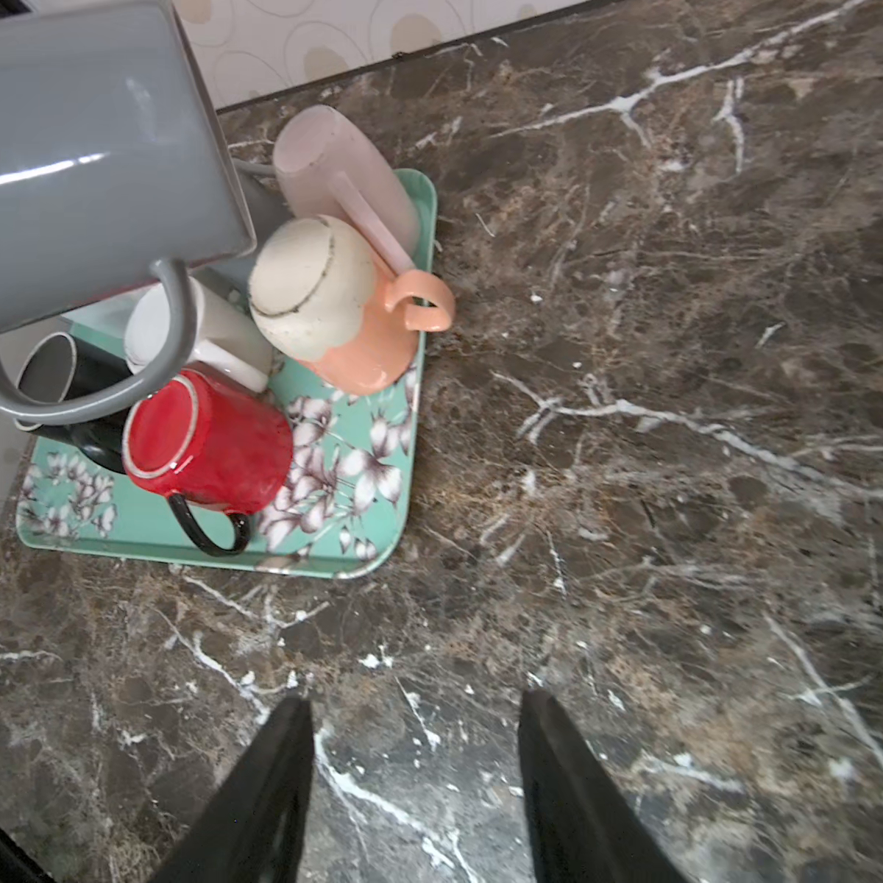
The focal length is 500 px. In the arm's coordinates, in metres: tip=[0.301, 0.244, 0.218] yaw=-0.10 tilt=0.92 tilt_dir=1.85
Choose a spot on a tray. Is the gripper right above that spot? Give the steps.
Tray: at (330, 525)
Going straight down, the gripper lands at: (580, 666)
Error right in the picture ≈ -0.162 m
Error up in the picture ≈ 0.085 m
Picture right, in the arm's axes = (cos(yaw), sin(yaw)) = (cos(-0.10), sin(-0.10)) = (0.995, -0.100)
Picture up, in the arm's axes = (-sin(yaw), cos(yaw)) = (0.100, 0.995)
Move = error right * picture right + error up * picture up = -0.162 * (0.995, -0.100) + 0.085 * (0.100, 0.995) = (-0.153, 0.101) m
Goal = tip + move = (0.301, 0.244) + (-0.153, 0.101) = (0.148, 0.345) m
Distance to move = sqrt((-0.153)^2 + 0.101^2) = 0.183 m
Lined up (within 0.02 m)? 0.183 >= 0.02, so no
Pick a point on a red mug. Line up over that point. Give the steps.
Red mug: at (207, 443)
Going straight down, the gripper lands at: (580, 666)
Error right in the picture ≈ -0.206 m
Error up in the picture ≈ 0.126 m
Picture right, in the arm's axes = (cos(yaw), sin(yaw)) = (cos(-0.10), sin(-0.10)) = (0.995, -0.100)
Picture up, in the arm's axes = (-sin(yaw), cos(yaw)) = (0.100, 0.995)
Move = error right * picture right + error up * picture up = -0.206 * (0.995, -0.100) + 0.126 * (0.100, 0.995) = (-0.192, 0.146) m
Goal = tip + move = (0.301, 0.244) + (-0.192, 0.146) = (0.109, 0.390) m
Distance to move = sqrt((-0.192)^2 + 0.146^2) = 0.241 m
Lined up to begin with (within 0.02 m)? 0.241 >= 0.02, so no
